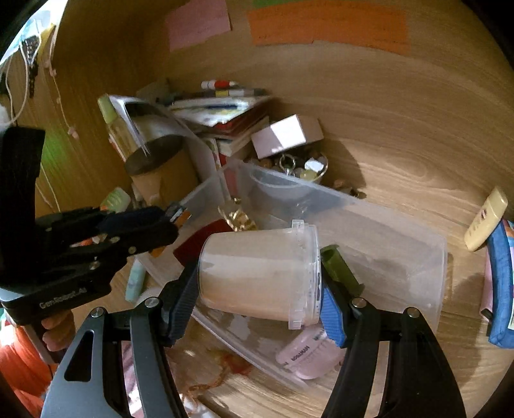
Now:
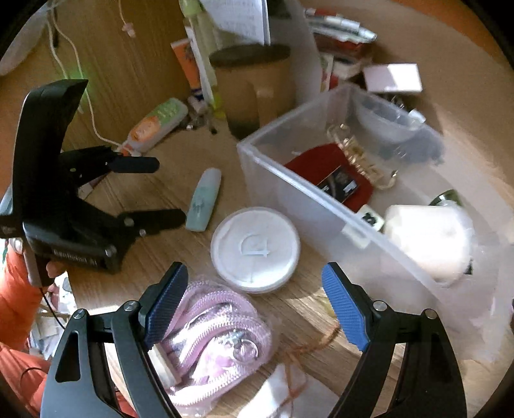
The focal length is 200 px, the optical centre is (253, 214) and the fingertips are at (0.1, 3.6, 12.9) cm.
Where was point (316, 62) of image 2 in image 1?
[205, 146]
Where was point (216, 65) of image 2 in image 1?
[126, 173]
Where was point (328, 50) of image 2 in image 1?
[208, 135]
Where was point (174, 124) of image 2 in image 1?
[120, 212]
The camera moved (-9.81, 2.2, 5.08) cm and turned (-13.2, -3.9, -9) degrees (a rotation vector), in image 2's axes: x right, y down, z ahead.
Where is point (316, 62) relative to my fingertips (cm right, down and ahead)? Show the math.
In image 1: (205, 146)
Lens distortion: too large to triangulate
Depth ~ 16.6 cm
Right of the camera ~ 7.0 cm
Down from the camera ~ -16.9 cm
Offset = (right, down, depth) - fingertips = (7.0, -16.9, 16.6) - (0.1, 3.6, 12.9) = (6.9, -20.5, 3.7) cm
Between the fingers? no
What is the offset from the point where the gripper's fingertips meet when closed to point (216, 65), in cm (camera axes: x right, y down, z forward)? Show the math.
In image 1: (126, 173)
Lens distortion: too large to triangulate
Depth ~ 15.8 cm
Right of the camera ~ -3.8 cm
Down from the camera ~ -15.1 cm
Offset = (right, down, depth) - fingertips = (-3.8, -15.1, 15.8) - (0.1, 3.6, 12.9) = (-3.9, -18.7, 2.9) cm
Between the fingers? no
